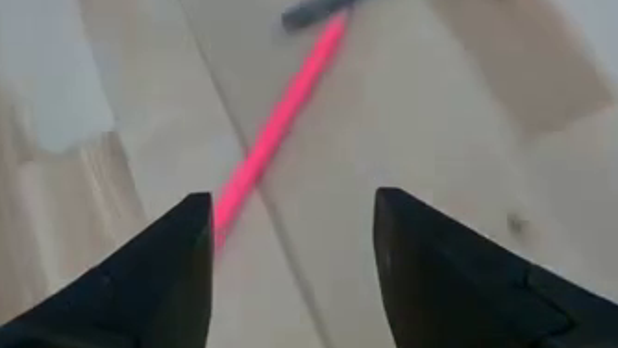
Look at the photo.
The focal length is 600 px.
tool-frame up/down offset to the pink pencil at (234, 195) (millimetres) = down: 49
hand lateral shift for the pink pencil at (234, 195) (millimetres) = left: 15
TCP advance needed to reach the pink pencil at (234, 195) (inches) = 4.1
